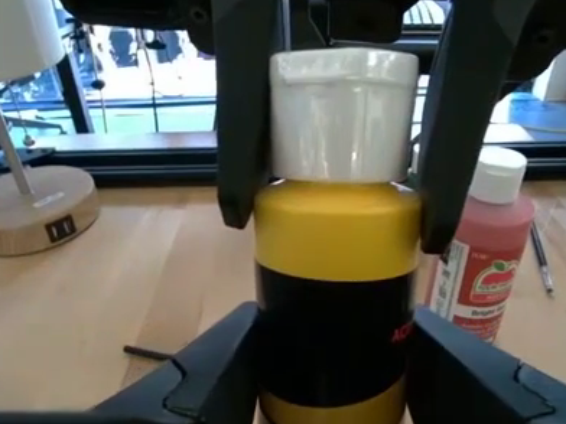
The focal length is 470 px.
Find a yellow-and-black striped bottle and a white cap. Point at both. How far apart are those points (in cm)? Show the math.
Yellow-and-black striped bottle: pixel (335, 217), depth ≈ 7.8 cm
White cap: pixel (503, 163), depth ≈ 25.0 cm
Difference across the image ≈ 11.5 cm
Depth difference = 25.0 - 7.8 = 17.2 cm
Distance = sqrt(difference across the image^2 + depth difference^2) = sqrt(11.5^2 + 17.2^2) = 20.7 cm
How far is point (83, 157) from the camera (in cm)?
60.7
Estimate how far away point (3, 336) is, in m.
0.378
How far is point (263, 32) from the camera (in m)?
0.087
